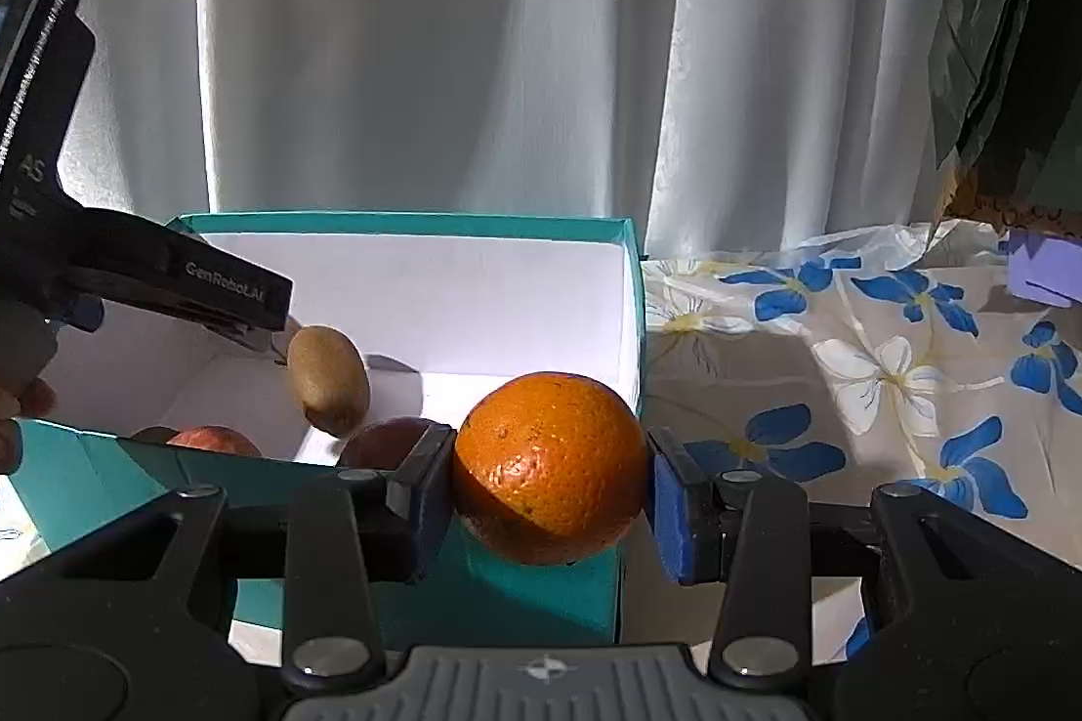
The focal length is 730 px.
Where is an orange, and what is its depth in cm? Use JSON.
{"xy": [549, 451], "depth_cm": 11.6}
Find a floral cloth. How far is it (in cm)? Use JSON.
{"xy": [842, 363], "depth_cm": 44.7}
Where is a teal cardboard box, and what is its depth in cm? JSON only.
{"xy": [451, 306], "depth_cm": 42.9}
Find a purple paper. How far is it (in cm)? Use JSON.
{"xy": [1054, 271], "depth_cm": 38.3}
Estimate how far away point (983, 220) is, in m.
0.418
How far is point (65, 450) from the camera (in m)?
0.240
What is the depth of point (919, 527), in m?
0.076
